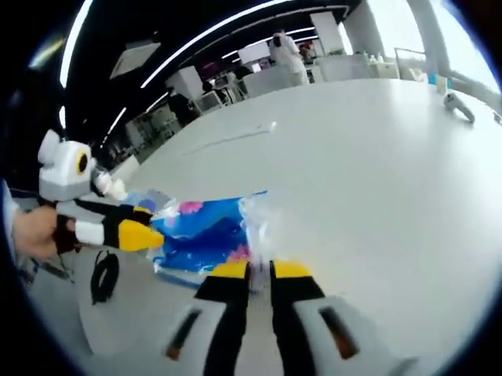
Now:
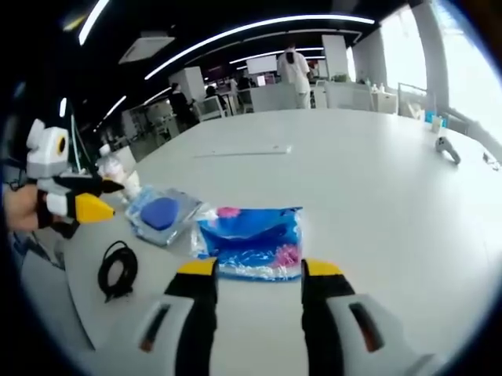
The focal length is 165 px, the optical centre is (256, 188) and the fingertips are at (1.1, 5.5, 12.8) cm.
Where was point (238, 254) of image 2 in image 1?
[192, 255]
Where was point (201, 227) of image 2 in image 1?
[158, 227]
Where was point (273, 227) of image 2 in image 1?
[217, 222]
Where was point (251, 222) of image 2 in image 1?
[207, 217]
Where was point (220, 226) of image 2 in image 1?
[176, 225]
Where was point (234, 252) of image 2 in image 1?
[188, 252]
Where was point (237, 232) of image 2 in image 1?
[187, 230]
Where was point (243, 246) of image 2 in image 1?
[195, 245]
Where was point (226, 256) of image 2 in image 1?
[181, 257]
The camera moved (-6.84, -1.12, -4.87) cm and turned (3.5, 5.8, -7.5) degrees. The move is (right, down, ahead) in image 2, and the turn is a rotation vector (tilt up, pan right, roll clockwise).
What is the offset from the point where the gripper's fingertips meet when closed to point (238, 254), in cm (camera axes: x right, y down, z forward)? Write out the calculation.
Same point in image 1: (192, 255)
Lens distortion: too large to triangulate
Depth ≈ 18.5 cm
Right of the camera ≈ -2.2 cm
Down from the camera ≈ 8.0 cm
From the fingertips = (right, down, depth) - fingertips = (-2.2, 8.0, 18.5) - (1.1, 5.5, 12.8) = (-3.3, 2.5, 5.7) cm
Between the fingers? no
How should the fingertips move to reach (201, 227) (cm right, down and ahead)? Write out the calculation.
Same point in image 1: (158, 227)
Lens distortion: too large to triangulate
Depth ≈ 19.8 cm
Right of the camera ≈ -7.0 cm
Down from the camera ≈ 5.0 cm
From the fingertips = (right, down, depth) - fingertips = (-7.0, 5.0, 19.8) - (1.1, 5.5, 12.8) = (-8.1, -0.5, 7.0) cm
Between the fingers? no
